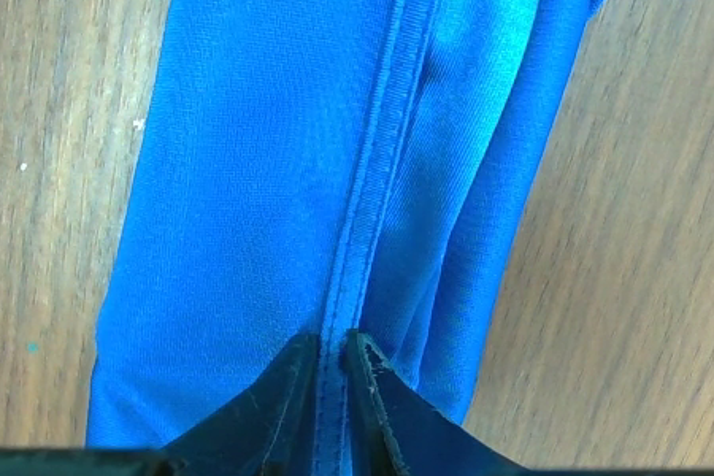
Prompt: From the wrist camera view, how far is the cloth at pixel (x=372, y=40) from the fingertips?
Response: 6.9 cm from the fingertips.

